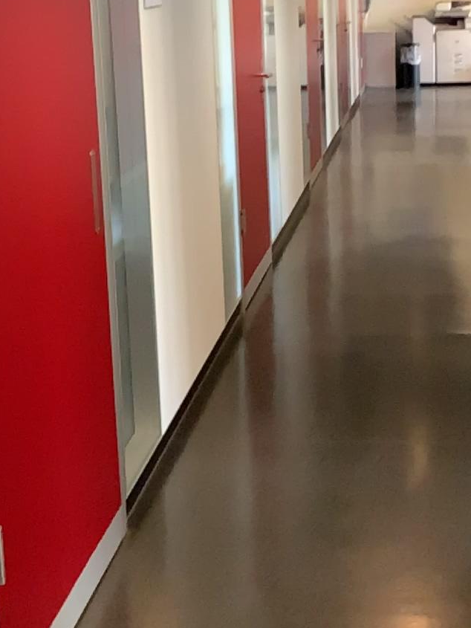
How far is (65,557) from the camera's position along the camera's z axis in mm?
3054

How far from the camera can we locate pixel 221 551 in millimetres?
3419

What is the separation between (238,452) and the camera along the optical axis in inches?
162

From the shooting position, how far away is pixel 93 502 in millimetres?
3219

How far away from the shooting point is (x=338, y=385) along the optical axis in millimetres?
4686

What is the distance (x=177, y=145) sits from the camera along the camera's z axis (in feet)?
13.7

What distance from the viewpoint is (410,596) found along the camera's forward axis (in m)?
3.12

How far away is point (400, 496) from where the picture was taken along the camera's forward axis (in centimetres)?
370

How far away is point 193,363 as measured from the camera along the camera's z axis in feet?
15.3
